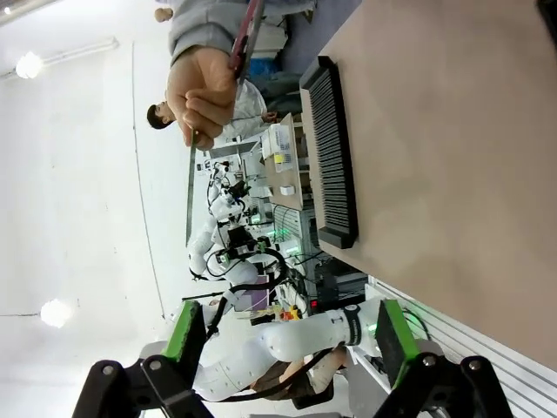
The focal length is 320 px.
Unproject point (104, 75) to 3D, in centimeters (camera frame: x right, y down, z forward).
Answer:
(-318.4, -256.1, 465.9)

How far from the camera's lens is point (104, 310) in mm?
4930

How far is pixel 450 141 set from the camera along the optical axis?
15.31 inches

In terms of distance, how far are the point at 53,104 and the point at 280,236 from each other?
480.5 centimetres

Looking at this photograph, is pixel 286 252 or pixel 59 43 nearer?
pixel 286 252

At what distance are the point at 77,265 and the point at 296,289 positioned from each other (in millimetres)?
4443

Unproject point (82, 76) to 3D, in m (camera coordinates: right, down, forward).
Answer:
(-3.575, -2.531, 4.453)

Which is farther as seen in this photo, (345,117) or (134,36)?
(134,36)

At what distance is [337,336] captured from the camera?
86.9cm

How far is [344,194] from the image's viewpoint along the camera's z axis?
2.465 ft

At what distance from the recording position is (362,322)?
2.878ft

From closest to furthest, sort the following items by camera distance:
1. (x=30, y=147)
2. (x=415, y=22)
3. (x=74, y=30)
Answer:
(x=415, y=22) → (x=74, y=30) → (x=30, y=147)

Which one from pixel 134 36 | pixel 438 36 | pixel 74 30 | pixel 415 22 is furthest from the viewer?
pixel 134 36

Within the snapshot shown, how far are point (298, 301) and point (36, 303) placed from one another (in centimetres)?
509.8

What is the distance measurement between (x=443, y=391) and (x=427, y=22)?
0.476m

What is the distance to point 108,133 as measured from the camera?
188.11 inches

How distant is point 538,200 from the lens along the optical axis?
0.255 metres

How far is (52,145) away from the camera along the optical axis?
4.294 m

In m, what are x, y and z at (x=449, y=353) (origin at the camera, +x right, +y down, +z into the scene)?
(0.408, 0.332, 0.628)

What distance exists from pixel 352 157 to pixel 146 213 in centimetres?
513.6

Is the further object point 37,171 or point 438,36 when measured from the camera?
point 37,171

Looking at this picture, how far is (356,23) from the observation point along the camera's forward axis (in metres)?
0.567

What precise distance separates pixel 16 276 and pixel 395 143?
6.205 meters
